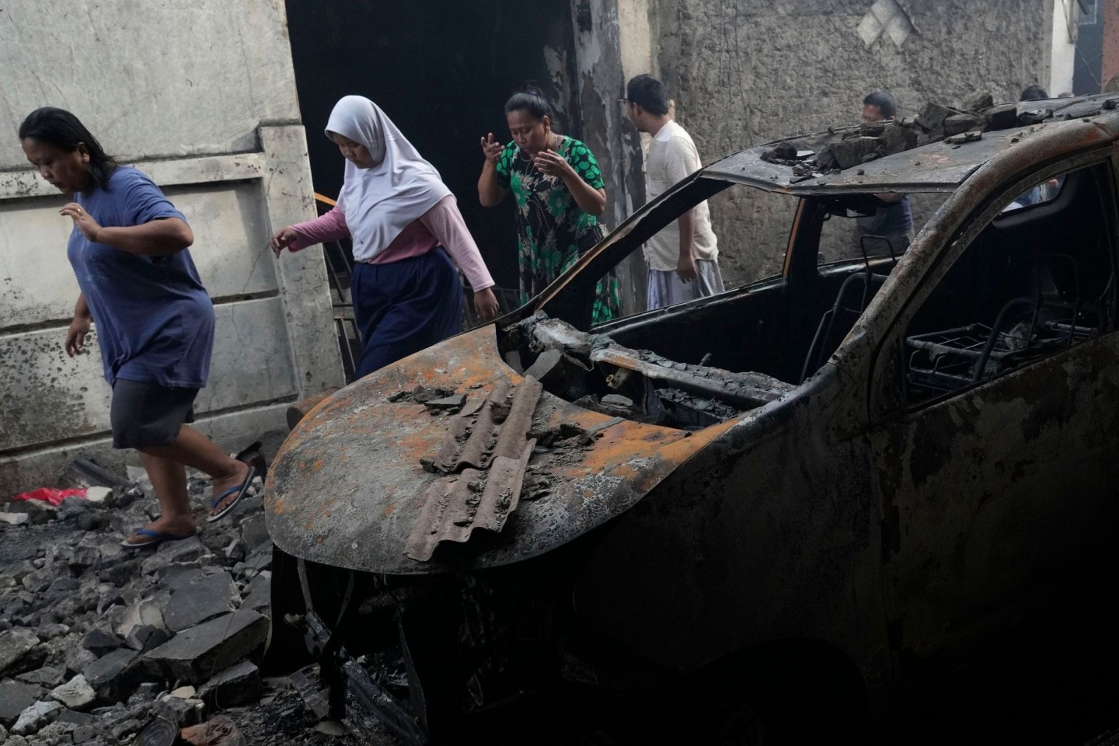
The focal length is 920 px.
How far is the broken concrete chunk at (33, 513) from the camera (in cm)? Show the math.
Edges: (3, 511), (57, 511)
Physical size ≈ 28.0 cm
Apparent size = 57 - 3 = 54 px
Depth = focal length * physical size / apparent size = 920 * 28.0 / 54 = 477.0 cm
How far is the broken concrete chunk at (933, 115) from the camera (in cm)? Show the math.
Edges: (922, 131), (948, 107)
Physical size ≈ 11.7 cm
Apparent size = sqrt((948 - 922)^2 + (131 - 107)^2) = 35 px
Depth = focal length * physical size / apparent size = 920 * 11.7 / 35 = 307.5 cm
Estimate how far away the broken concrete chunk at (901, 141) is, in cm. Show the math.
Edges: (879, 138), (917, 138)
Physical size ≈ 12.0 cm
Apparent size = 917 - 879 = 38 px
Depth = focal length * physical size / apparent size = 920 * 12.0 / 38 = 290.5 cm
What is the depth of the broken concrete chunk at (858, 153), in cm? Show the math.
Edges: (834, 157), (880, 142)
Physical size ≈ 15.1 cm
Apparent size = sqrt((880 - 834)^2 + (157 - 142)^2) = 48 px
Depth = focal length * physical size / apparent size = 920 * 15.1 / 48 = 289.4 cm
